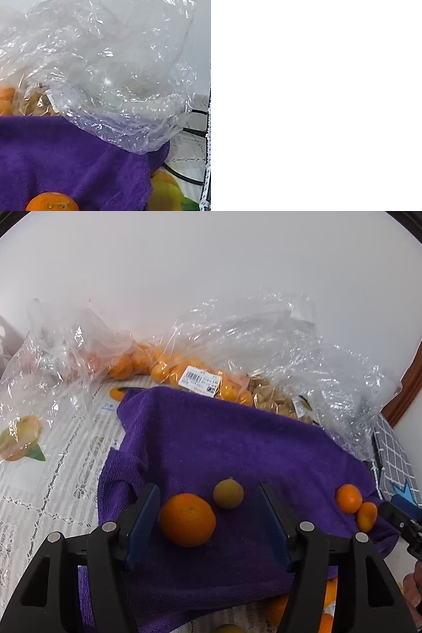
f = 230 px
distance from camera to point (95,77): 286 mm
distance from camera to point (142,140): 211 mm
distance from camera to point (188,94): 233 mm
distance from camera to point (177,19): 203 mm
